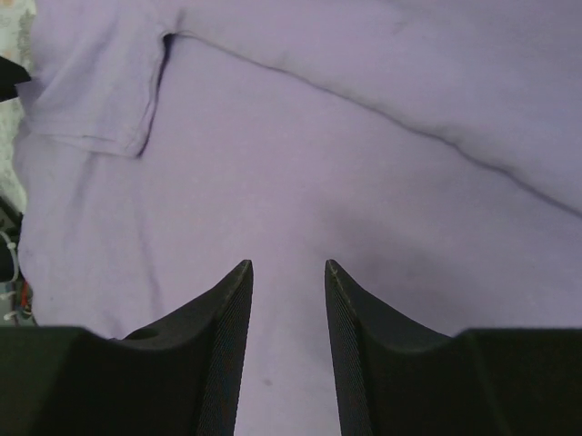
**Distance of pixel (391, 309) from the lens?
a) 9.3 centimeters
b) 6.2 centimeters
c) 4.1 centimeters
d) 2.7 centimeters**
a

**What distance separates pixel (100, 179) from the camera?
a) 32.5 centimeters
b) 14.9 centimeters**
a

**Does the gap between the lens and pixel (122, 140) exceed 20 centimeters?
a) No
b) Yes**
b

**Is the camera more than 6 centimeters away from pixel (486, 16)?
a) No
b) Yes**
b

